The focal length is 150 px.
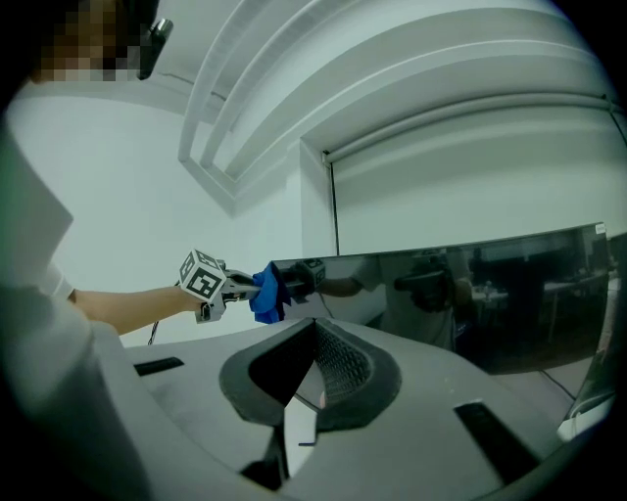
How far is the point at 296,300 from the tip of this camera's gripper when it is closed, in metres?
0.22

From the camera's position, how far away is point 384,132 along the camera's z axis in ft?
1.73

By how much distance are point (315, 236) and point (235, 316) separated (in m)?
0.85

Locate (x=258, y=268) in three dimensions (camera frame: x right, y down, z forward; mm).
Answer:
(-328, 125, 821)

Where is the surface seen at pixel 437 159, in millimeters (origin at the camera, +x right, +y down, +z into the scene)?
(465, -332, 419)

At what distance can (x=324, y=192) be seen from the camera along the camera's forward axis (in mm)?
717

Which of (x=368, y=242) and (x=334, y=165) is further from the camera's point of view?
(x=334, y=165)

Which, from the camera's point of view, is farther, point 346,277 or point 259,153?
point 259,153

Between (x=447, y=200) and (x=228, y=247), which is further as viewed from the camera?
(x=228, y=247)

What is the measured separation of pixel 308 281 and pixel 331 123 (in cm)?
67.3

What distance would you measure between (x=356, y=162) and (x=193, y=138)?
1099 mm

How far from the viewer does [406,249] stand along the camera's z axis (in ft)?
1.66

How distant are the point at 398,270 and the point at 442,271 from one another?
55 millimetres

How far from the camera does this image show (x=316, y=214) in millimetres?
652

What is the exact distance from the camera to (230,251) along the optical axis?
1.05 meters

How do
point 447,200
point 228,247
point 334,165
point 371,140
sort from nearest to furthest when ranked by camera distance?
1. point 447,200
2. point 371,140
3. point 334,165
4. point 228,247

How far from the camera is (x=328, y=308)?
0.825 ft

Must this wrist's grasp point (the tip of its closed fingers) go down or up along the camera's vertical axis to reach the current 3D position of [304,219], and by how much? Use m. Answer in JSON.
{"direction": "up", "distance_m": 0.164}

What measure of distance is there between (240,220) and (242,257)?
11.19 inches

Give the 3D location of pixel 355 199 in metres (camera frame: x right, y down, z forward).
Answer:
(0.187, -0.224, 0.661)

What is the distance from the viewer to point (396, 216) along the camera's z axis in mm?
534

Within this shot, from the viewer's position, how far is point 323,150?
0.72 meters

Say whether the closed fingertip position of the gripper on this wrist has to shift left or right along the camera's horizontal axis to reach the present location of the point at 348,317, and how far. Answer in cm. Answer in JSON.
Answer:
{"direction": "right", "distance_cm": 6.1}

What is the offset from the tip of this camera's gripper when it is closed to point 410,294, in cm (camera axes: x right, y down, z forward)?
(12.9, 0.7, 5.8)

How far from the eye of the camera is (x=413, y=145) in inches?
18.71

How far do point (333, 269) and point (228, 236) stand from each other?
3.557ft

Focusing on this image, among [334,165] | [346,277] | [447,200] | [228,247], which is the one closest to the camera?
[346,277]
